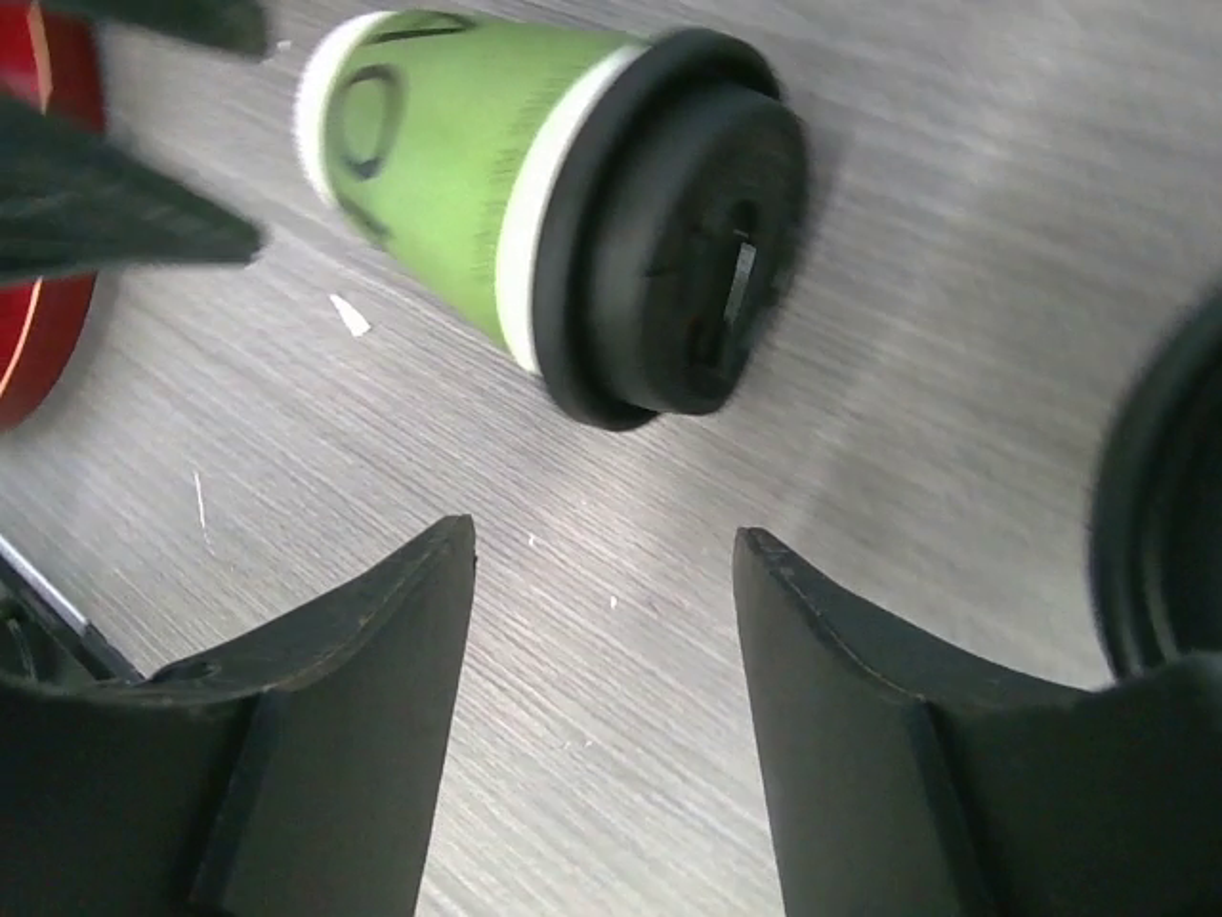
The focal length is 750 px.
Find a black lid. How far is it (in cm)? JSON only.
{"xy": [673, 228], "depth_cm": 14.1}
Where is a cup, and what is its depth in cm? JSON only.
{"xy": [592, 191], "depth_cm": 14.0}
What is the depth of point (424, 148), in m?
0.164
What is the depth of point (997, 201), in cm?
18.2
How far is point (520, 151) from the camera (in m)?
0.147
